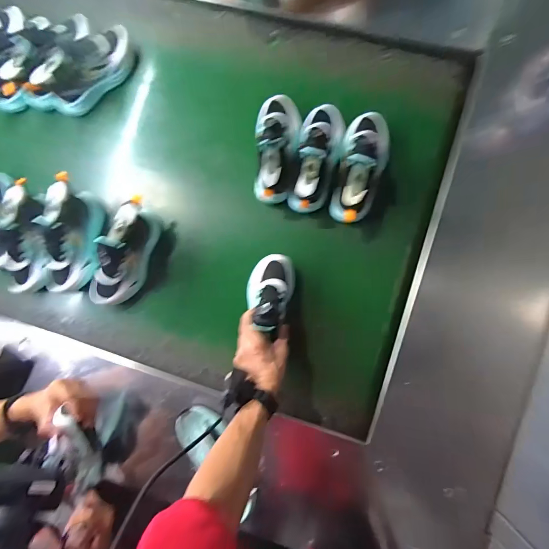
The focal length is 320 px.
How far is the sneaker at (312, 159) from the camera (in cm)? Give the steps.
Opposite edges: (329, 103), (301, 213)
Physical size parallel to the image plane ≈ 21.6 cm
Apparent size = √((329 − 301)² + (213 − 103)²) = 114 px
Distance = focal length × physical size ÷ apparent size = 320 × 21.6 ÷ 114 = 60.6 cm
